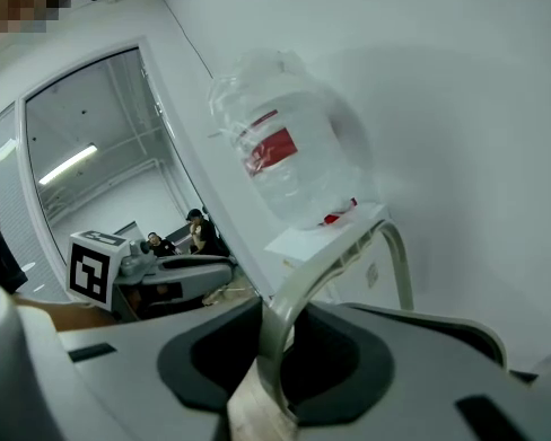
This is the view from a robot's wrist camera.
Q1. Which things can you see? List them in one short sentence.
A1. I can see a large clear plastic bottle, a curved pale bar, a cube with a black-and-white marker, a window and two people.

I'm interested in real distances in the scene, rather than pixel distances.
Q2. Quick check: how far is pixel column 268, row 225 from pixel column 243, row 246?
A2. roughly 0.189 m

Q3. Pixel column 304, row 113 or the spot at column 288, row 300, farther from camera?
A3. pixel column 304, row 113

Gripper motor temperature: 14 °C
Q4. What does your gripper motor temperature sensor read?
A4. My gripper motor temperature reads 14 °C.

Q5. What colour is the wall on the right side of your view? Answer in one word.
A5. White

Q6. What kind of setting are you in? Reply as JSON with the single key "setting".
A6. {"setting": "indoor room"}

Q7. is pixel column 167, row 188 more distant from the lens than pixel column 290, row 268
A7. yes

